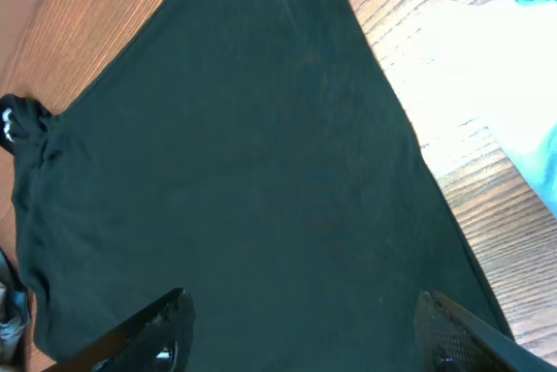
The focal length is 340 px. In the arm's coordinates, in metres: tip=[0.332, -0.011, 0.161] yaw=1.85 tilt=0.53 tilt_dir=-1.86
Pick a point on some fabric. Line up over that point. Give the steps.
Fabric: pixel (225, 180)
Going straight down, the gripper lands at: (407, 200)
Error right in the image ≈ -0.172 m
Error up in the image ≈ 0.003 m
Image right, in the arm's axes = (cos(yaw), sin(yaw)) = (cos(1.85), sin(1.85)) = (-0.276, 0.961)
Image up, in the arm's axes = (-sin(yaw), cos(yaw)) = (-0.961, -0.276)
Move = error right × image right + error up × image up = -0.172 × (-0.276, 0.961) + 0.003 × (-0.961, -0.276) = (0.045, -0.166) m
Target = tip + move = (0.332, -0.011) + (0.045, -0.166) = (0.377, -0.177) m
Distance to move = √(0.045² + (-0.166)²) = 0.172 m
Already lined up (within 0.02 m)? 0.172 ≥ 0.02, so no
